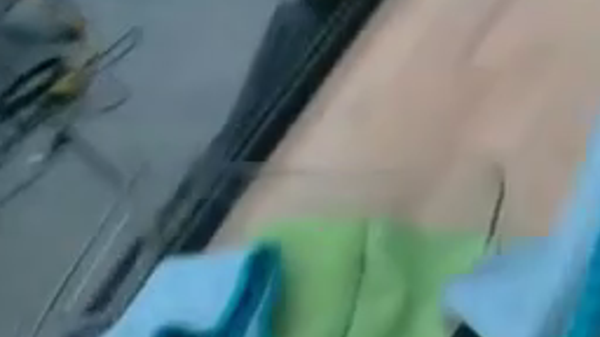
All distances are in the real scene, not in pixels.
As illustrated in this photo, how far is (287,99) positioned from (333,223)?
7.97 inches

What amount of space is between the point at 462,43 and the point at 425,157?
123 millimetres

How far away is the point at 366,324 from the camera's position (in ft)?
1.405

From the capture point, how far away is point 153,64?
2.663m

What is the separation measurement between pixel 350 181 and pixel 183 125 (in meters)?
1.822

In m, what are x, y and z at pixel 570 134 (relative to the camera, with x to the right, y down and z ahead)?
(0.187, -0.024, 0.504)

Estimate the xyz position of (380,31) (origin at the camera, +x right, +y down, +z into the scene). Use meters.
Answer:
(0.074, -0.122, 0.682)

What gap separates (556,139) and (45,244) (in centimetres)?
198.6

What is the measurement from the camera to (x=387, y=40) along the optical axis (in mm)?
667

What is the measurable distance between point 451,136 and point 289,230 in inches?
5.97

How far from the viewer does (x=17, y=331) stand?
208.4cm

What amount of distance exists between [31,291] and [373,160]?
179.4 centimetres

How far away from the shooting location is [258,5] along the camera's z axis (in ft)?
8.561

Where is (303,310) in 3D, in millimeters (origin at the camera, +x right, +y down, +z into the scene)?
(3, 82, 439)

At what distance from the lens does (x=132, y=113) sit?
2527 millimetres

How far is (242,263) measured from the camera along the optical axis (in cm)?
44.7

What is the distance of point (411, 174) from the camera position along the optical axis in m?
0.550

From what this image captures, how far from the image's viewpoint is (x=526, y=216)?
47.7cm
